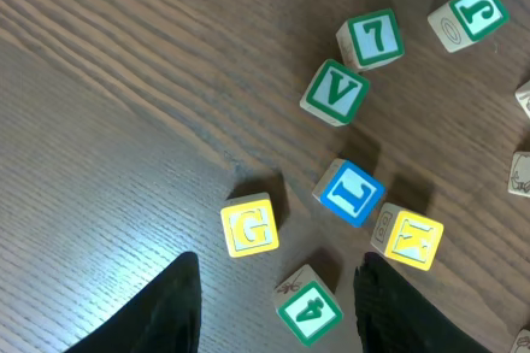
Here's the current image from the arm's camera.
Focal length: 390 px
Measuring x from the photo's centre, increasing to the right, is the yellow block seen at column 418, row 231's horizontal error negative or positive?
positive
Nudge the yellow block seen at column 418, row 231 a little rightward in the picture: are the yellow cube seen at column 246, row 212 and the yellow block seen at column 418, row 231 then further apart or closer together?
further apart
